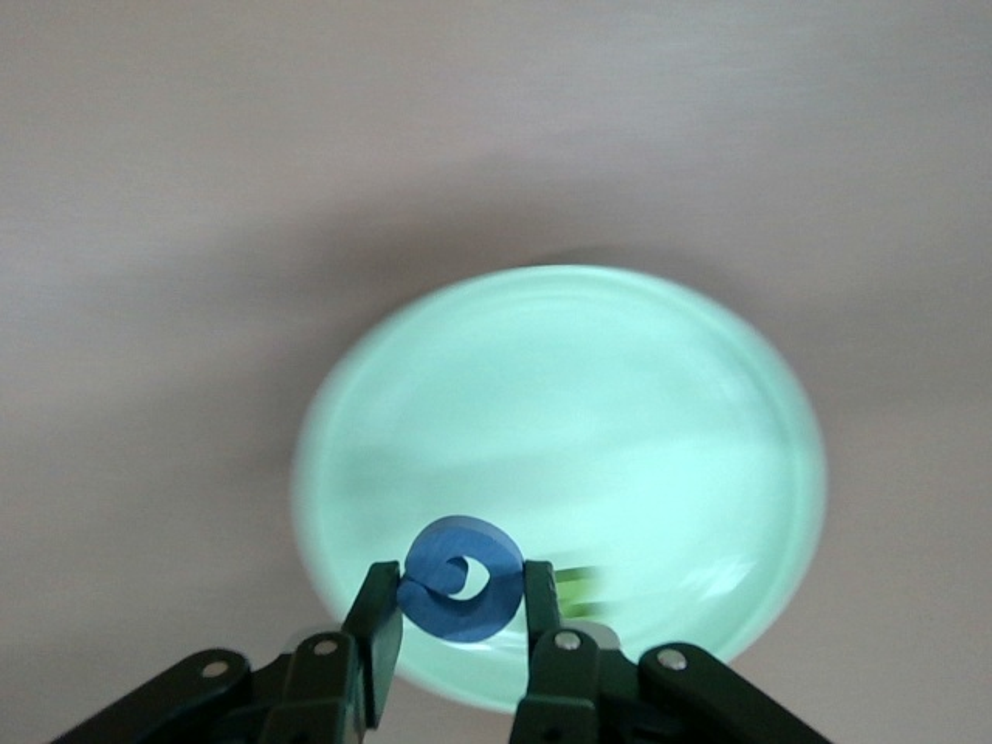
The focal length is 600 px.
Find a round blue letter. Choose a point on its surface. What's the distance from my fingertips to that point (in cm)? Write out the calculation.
Where the fingertips would meet: pixel (460, 592), depth: about 16.4 cm
Round blue letter: pixel (461, 578), depth: about 15.2 cm
Ahead = object depth - fingertip depth = 15.2 - 16.4 = -1.2 cm
Right of the fingertips: about 0.1 cm
Down from the fingertips: about -0.8 cm
Straight-line distance = sqrt(ahead^2 + right^2 + down^2) = sqrt((-1.2)^2 + 0.1^2 + (-0.8)^2) = 1.4 cm
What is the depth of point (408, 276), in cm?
23.2
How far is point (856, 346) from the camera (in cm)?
23.5
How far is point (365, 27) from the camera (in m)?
0.206
